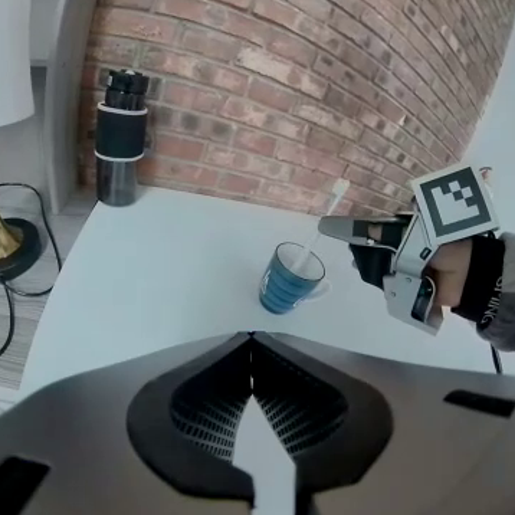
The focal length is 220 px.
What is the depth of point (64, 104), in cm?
27.7
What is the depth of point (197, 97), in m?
0.412
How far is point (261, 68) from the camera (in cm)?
40.4
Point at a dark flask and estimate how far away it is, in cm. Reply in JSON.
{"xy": [120, 135], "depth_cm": 31.5}
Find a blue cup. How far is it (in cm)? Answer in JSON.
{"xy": [291, 279], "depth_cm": 26.7}
